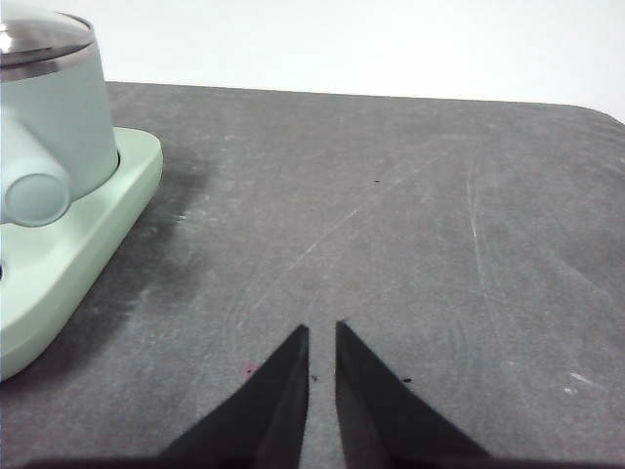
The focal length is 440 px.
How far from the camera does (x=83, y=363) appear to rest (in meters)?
0.248

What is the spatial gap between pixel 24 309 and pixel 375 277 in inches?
8.45

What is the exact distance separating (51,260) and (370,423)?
0.221 m

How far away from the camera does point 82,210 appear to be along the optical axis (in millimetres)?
276

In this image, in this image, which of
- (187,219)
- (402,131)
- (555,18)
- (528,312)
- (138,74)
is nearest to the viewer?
(528,312)

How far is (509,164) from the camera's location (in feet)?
1.632

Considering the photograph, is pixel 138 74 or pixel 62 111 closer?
pixel 62 111

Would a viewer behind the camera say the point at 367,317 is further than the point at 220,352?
Yes

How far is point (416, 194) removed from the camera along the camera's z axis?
1.412 ft

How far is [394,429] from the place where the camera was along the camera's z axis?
0.073 metres

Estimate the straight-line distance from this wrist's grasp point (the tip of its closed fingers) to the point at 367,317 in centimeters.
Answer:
17.3

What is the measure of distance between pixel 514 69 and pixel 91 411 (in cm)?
67.7

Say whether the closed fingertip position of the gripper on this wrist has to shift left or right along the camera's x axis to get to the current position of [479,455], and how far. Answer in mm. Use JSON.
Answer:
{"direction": "right", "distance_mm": 23}

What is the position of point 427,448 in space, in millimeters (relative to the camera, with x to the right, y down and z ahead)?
(16, 33, 68)

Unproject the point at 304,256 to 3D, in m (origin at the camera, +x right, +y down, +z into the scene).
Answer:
(-0.013, 0.018, 0.341)

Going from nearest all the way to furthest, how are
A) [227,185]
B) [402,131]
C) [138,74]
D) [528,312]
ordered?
1. [528,312]
2. [227,185]
3. [402,131]
4. [138,74]

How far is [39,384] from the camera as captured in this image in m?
0.236

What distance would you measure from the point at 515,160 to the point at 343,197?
0.742 ft

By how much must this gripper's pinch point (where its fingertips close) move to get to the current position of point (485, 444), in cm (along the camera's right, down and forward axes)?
(8.2, 7.6, 9.8)

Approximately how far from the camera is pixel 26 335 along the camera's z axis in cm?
21.0

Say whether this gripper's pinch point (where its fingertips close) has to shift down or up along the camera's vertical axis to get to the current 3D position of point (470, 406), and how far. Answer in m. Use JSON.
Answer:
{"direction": "down", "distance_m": 0.064}

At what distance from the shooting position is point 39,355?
0.753 ft

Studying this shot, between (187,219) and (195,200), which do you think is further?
(195,200)

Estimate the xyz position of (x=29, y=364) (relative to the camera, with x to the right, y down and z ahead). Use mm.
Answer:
(-162, 73, 246)

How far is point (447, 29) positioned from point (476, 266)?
0.432 m

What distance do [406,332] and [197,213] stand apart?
0.681 ft

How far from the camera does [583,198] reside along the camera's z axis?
1.440 ft
